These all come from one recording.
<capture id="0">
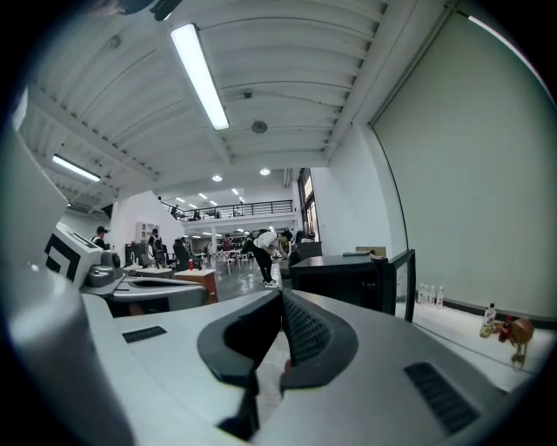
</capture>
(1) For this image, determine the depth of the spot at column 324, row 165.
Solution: 9.1 feet
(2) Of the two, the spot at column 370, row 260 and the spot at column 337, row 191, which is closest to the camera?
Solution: The spot at column 370, row 260
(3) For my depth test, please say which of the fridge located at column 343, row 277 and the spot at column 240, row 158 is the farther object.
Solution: The spot at column 240, row 158
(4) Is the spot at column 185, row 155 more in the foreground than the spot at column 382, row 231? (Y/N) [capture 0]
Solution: N
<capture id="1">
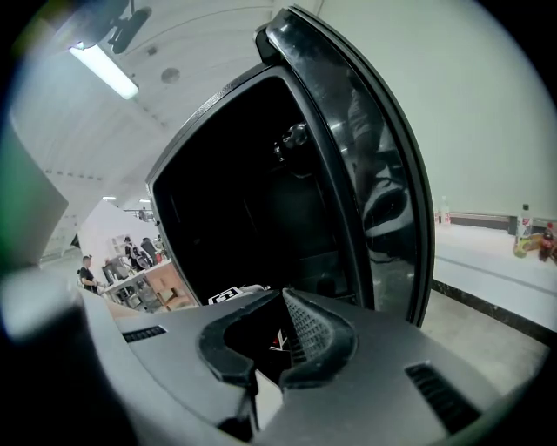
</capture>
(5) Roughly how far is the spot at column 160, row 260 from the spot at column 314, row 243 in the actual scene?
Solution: 9.1 feet
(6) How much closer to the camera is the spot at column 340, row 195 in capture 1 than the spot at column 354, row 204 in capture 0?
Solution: 5.9 feet
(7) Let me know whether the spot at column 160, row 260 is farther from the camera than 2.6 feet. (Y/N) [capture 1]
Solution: Y
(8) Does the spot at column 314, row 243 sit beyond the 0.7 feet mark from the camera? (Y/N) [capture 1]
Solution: Y
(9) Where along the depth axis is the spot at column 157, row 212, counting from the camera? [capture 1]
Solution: 0.8 feet
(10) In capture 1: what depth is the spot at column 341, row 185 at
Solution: 0.4 feet
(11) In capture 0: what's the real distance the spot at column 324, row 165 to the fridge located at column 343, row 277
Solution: 9.1 feet
